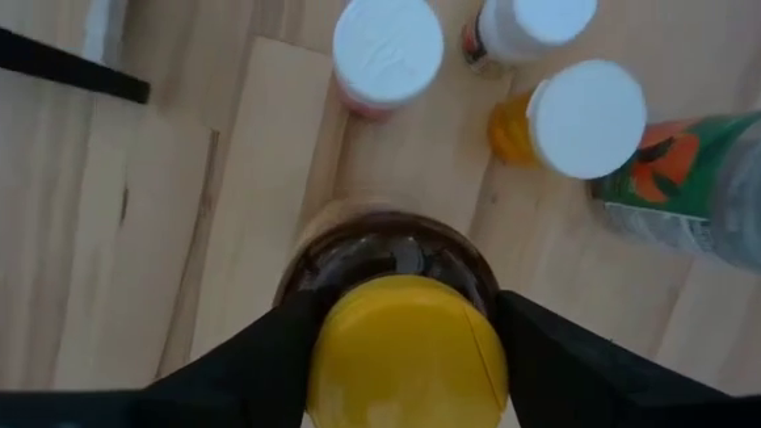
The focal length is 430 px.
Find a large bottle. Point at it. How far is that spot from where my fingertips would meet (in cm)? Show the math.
Where the fingertips would meet: at (410, 314), depth ≈ 11.0 cm
Large bottle: at (693, 197), depth ≈ 16.8 cm
Ahead = object depth − fingertip depth = 16.8 − 11.0 = 5.8 cm
Right of the fingertips ≈ 11.9 cm
Down from the fingertips ≈ -3.6 cm
Total distance = √(ahead² + right² + down²) = √(5.8² + 11.9² + (-3.6)²) = 13.7 cm
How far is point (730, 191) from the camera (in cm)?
15.5
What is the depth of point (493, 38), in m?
0.182
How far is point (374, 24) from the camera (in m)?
0.142
